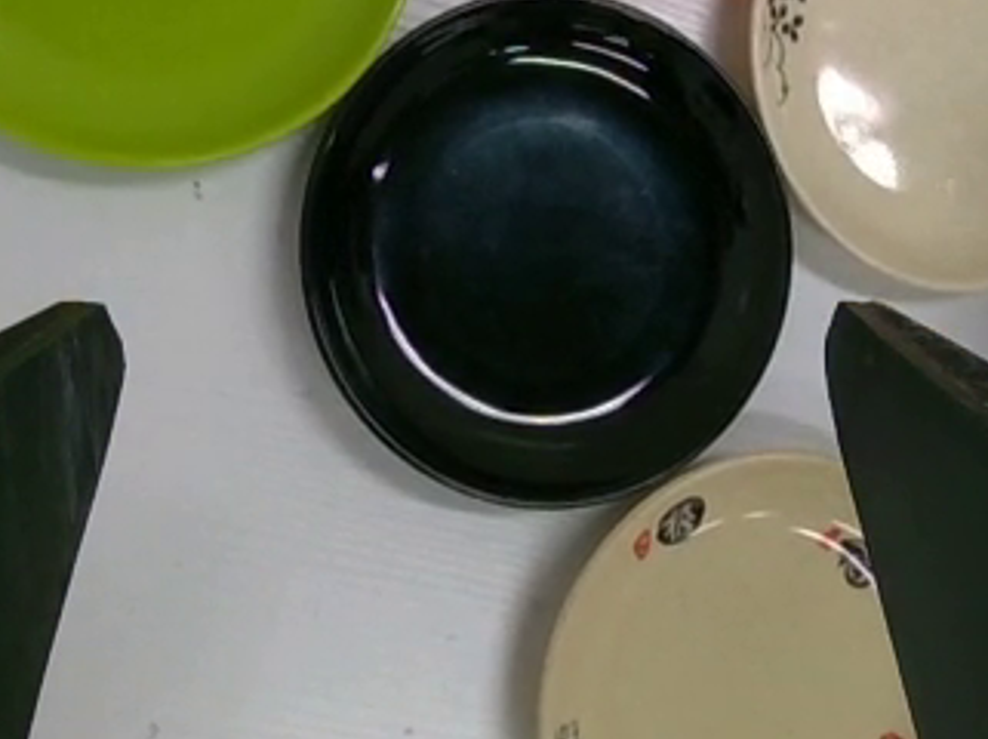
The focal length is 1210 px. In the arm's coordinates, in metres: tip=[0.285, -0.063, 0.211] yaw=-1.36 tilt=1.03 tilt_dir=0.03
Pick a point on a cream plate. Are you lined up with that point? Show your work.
Cream plate: at (946, 63)
Where the gripper would land if lowered straight down: (287, 330)
Error right in the picture ≈ 0.221 m
Error up in the picture ≈ 0.090 m
Picture right, in the arm's axes = (cos(yaw), sin(yaw)) = (cos(-1.36), sin(-1.36)) = (0.209, -0.978)
Picture up, in the arm's axes = (-sin(yaw), cos(yaw)) = (0.978, 0.209)
Move = error right * picture right + error up * picture up = 0.221 * (0.209, -0.978) + 0.090 * (0.978, 0.209) = (0.134, -0.197) m
Goal = tip + move = (0.285, -0.063) + (0.134, -0.197) = (0.419, -0.260) m
Length of the move = sqrt(0.134^2 + (-0.197)^2) = 0.238 m
Lined up (within 0.02 m)? 0.238 >= 0.02, so no
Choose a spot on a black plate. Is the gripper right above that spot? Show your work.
Black plate: at (549, 226)
Where the gripper would land if lowered straight down: (287, 330)
Error right in the picture ≈ 0.076 m
Error up in the picture ≈ 0.031 m
Picture right, in the arm's axes = (cos(yaw), sin(yaw)) = (cos(-1.36), sin(-1.36)) = (0.209, -0.978)
Picture up, in the arm's axes = (-sin(yaw), cos(yaw)) = (0.978, 0.209)
Move = error right * picture right + error up * picture up = 0.076 * (0.209, -0.978) + 0.031 * (0.978, 0.209) = (0.046, -0.068) m
Goal = tip + move = (0.285, -0.063) + (0.046, -0.068) = (0.331, -0.131) m
Length of the move = sqrt(0.046^2 + (-0.068)^2) = 0.082 m
Lined up (within 0.02 m)? 0.082 >= 0.02, so no
